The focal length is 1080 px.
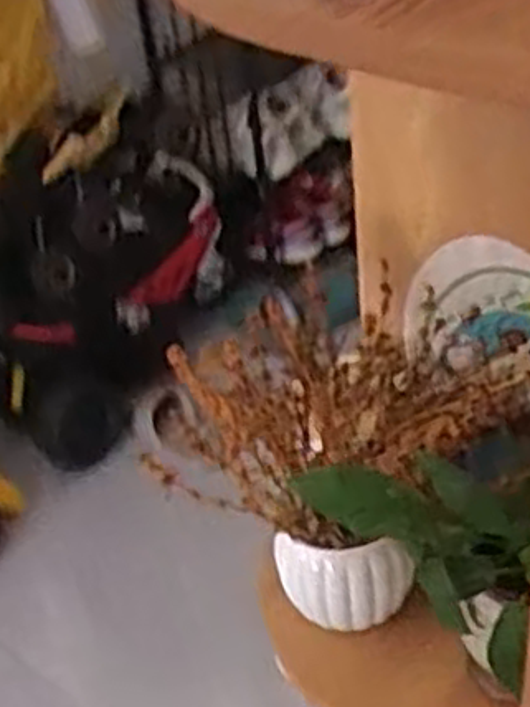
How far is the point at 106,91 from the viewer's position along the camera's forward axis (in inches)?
78.53

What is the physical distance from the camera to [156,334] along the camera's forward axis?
2.082 metres

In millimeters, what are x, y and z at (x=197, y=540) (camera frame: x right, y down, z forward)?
(-116, 321, 1830)

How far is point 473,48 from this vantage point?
17.57 inches

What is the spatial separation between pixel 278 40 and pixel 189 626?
1449mm

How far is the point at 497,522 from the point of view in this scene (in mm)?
673

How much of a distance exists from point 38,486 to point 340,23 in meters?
1.624

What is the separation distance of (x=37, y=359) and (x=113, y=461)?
0.243 metres

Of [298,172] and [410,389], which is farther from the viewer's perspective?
[298,172]

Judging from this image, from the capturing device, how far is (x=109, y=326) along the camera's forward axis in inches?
80.93

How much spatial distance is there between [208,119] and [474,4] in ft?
5.826

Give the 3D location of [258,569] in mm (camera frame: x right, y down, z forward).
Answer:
(-11, 352, 1740)

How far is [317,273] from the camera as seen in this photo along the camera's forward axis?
7.640ft

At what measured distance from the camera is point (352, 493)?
68.8cm

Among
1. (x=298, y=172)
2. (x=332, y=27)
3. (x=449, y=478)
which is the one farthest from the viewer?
(x=298, y=172)

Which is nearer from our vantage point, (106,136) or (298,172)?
(106,136)

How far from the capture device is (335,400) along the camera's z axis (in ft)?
2.597

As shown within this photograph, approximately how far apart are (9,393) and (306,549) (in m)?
1.275

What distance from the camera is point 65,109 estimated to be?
2.043 m

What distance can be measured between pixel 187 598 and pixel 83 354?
1.691ft

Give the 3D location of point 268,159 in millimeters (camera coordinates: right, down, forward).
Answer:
(7, -380, 2229)

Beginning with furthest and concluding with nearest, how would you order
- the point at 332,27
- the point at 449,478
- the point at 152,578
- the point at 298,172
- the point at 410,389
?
1. the point at 298,172
2. the point at 152,578
3. the point at 410,389
4. the point at 449,478
5. the point at 332,27

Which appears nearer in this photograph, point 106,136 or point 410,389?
point 410,389
